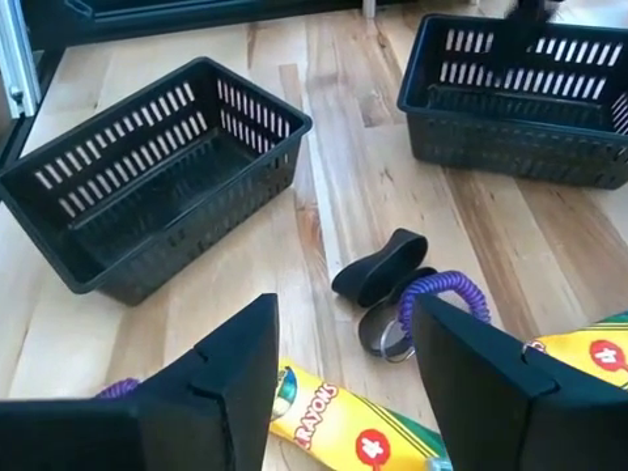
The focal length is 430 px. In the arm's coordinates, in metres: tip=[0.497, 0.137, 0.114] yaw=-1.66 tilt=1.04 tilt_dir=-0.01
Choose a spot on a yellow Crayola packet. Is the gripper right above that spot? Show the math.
Yellow Crayola packet: at (352, 433)
Spot straight below the gripper: (368, 417)
Offset right in the picture: about -0.007 m
Offset up in the picture: about -0.007 m
Picture right, in the arm's axes = (cos(yaw), sin(yaw)) = (cos(-1.66), sin(-1.66)) = (-0.089, -0.996)
Picture up, in the arm's axes = (-sin(yaw), cos(yaw)) = (0.996, -0.089)
Move = offset right * picture right + offset up * picture up = -0.007 * (-0.089, -0.996) + (-0.007) * (0.996, -0.089) = (-0.006, 0.008) m
New position = tip + move = (0.497, 0.137) + (-0.006, 0.008) = (0.491, 0.145) m
Length of the move = sqrt((-0.006)^2 + 0.008^2) = 0.010 m
Lined up (within 0.02 m)? 0.010 < 0.02, so yes
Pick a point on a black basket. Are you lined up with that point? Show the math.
Black basket: at (138, 189)
Spot straight below the gripper: (368, 417)
Offset right in the picture: about -0.149 m
Offset up in the picture: about 0.157 m
Picture right, in the arm's axes = (cos(yaw), sin(yaw)) = (cos(-1.66), sin(-1.66)) = (-0.089, -0.996)
Picture up, in the arm's axes = (-sin(yaw), cos(yaw)) = (0.996, -0.089)
Move = offset right * picture right + offset up * picture up = -0.149 * (-0.089, -0.996) + 0.157 * (0.996, -0.089) = (0.170, 0.134) m
New position = tip + move = (0.497, 0.137) + (0.170, 0.134) = (0.667, 0.271) m
Length of the move = sqrt(0.170^2 + 0.134^2) = 0.216 m
Lined up (within 0.02 m)? 0.216 >= 0.02, so no
